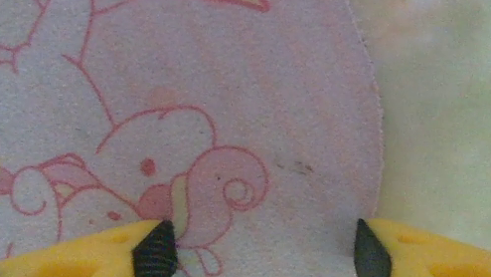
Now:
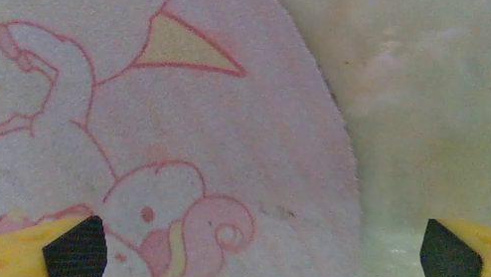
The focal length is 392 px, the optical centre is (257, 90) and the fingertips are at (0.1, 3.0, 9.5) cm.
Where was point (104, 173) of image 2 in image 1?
[100, 118]
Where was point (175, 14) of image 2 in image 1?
out of view
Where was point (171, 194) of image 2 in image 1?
[176, 144]
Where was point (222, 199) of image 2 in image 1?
[233, 151]
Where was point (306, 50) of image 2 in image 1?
out of view
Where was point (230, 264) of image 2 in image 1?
[237, 224]
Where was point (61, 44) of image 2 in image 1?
out of view
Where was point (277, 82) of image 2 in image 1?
[304, 19]
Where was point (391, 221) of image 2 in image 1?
[416, 176]
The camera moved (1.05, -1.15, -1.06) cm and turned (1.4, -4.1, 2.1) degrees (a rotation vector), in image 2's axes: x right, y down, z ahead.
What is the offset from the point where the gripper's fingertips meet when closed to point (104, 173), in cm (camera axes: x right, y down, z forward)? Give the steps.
Same point in image 1: (100, 118)
Lens distortion: small
Without the rotation = (100, 118) rotated by (-1.4, 4.1, -2.1) degrees = (133, 132)
Parallax in y = 132 - 173 = -41 px
Pixels from centre = 132 - 90 = 42 px
Depth = (focal length * move down - pixels from centre * move ahead) / parallax = (392 * (-1.15) - 42 * (-1.06)) / (-41) = (-450.8 - (-44.52)) / (-41) = -406.28 / (-41) = 9.9 cm
Right of the camera = (x - centre x) * depth / focal length = (104 - 257) * 9.9 / 392 = -3.9 cm
Down from the camera = (y - centre y) * depth / focal length = (173 - 90) * 9.9 / 392 = 2.1 cm
From the fingertips = (right, down, depth) - fingertips = (-3.9, 2.1, 9.9) - (0.1, 3.0, 9.5) = (-4.0, -0.9, 0.4) cm
If I closed now, would that point be between the fingertips? maybe
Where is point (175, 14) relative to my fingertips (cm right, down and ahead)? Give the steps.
Same point in image 1: out of view, so can't triangulate
Depth by eye ≈ 9.0 cm
Right of the camera = (x - centre x) * depth / focal length = (175 - 257) * 9.0 / 392 = -1.9 cm
Down from the camera = (y - centre y) * depth / focal length = (14 - 90) * 9.0 / 392 = -1.7 cm
From the fingertips = (right, down, depth) - fingertips = (-1.9, -1.7, 9.0) - (0.1, 3.0, 9.5) = (-2.0, -4.7, -0.5) cm
If I closed now, would that point be between the fingertips? no
